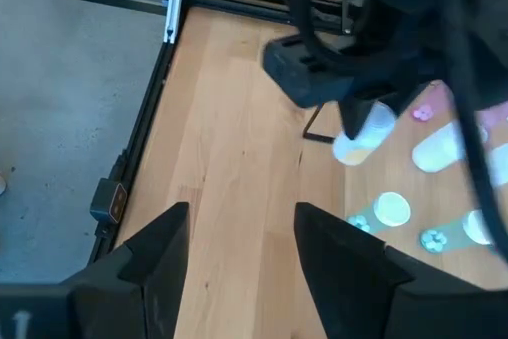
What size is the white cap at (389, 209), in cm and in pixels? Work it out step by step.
True size ≈ 2.8 cm
Opposite edges: (374, 209), (410, 209)
Size in the image = 410 - 374 = 36 px
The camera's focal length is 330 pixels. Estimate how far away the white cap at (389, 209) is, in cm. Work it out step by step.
Depth = focal length * true size / size in the image = 330 * 2.8 / 36 = 25.7 cm
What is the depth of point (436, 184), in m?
0.34
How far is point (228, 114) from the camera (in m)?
0.53
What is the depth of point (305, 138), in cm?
51.7
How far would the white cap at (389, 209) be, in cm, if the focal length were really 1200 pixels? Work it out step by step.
Depth = focal length * true size / size in the image = 1200 * 2.8 / 36 = 93.3 cm
